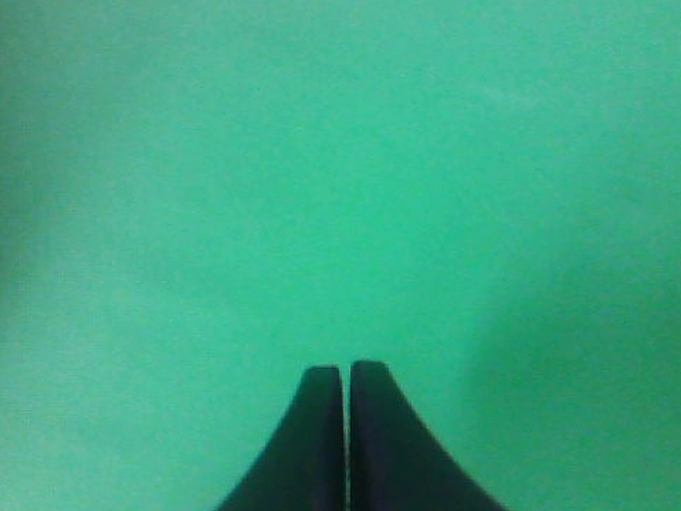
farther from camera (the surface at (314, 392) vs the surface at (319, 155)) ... The surface at (319, 155).
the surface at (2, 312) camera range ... 24.5cm.
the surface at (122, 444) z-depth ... 23.1cm.
